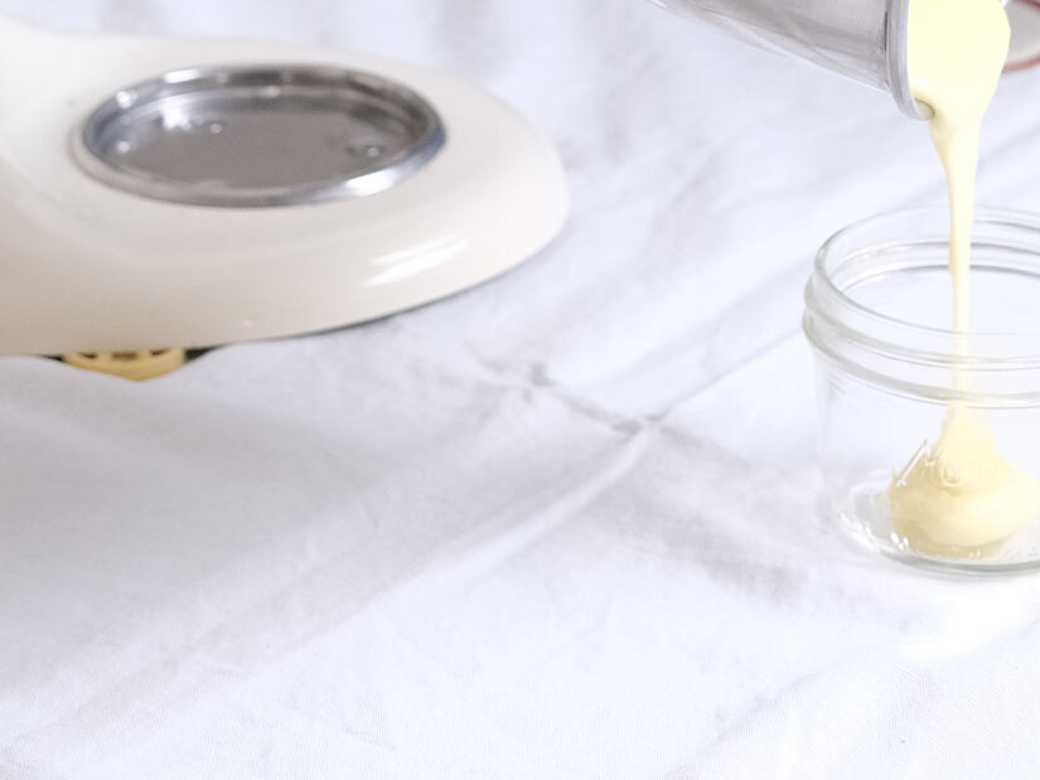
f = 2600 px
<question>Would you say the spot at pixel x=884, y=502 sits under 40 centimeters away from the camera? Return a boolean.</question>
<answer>False</answer>
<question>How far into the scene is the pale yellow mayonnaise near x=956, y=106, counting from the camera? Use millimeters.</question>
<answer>646 millimeters.</answer>
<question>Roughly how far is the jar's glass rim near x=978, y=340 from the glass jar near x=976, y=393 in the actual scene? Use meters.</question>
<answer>0.017 meters.</answer>
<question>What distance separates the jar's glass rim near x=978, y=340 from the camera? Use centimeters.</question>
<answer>64.4 centimeters.</answer>
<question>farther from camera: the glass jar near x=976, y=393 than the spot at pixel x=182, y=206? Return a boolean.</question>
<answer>False</answer>
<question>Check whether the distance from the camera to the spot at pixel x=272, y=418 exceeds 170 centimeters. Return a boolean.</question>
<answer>False</answer>
